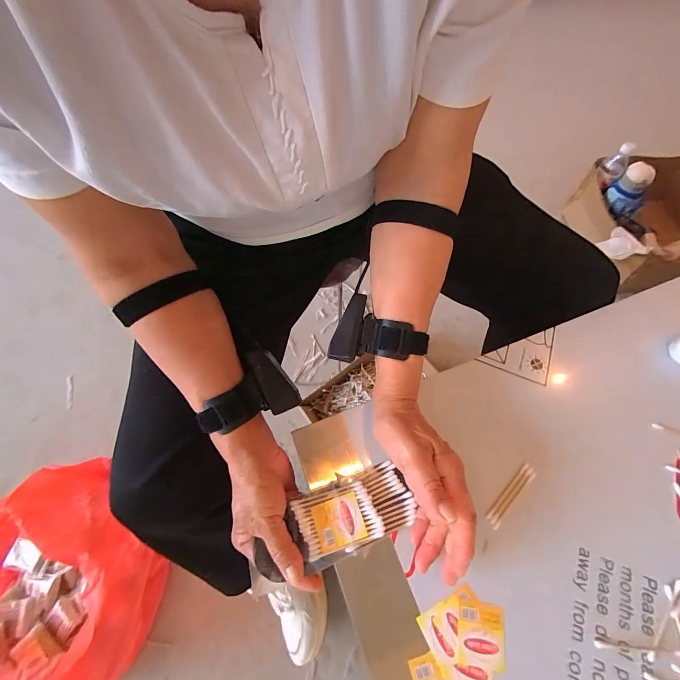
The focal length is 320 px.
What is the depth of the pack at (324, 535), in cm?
30.2
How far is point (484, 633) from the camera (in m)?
0.27
